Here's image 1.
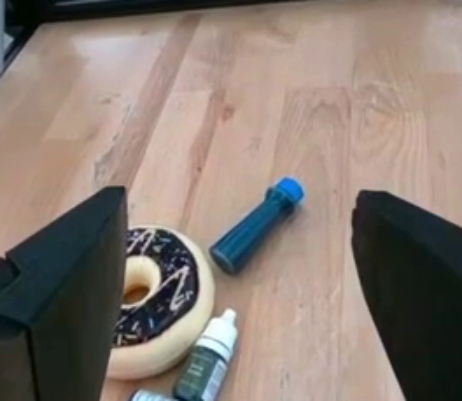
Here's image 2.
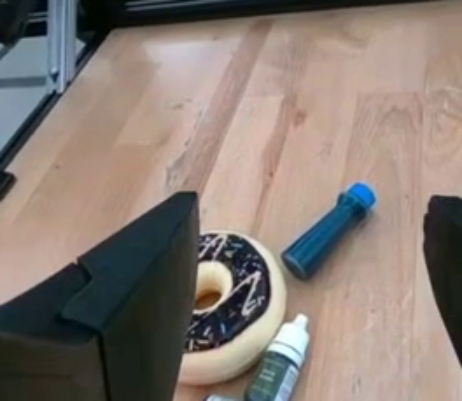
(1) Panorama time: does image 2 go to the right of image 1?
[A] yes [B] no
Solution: B
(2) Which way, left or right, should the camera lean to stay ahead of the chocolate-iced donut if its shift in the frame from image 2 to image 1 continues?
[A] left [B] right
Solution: A
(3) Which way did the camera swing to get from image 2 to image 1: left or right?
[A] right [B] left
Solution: A
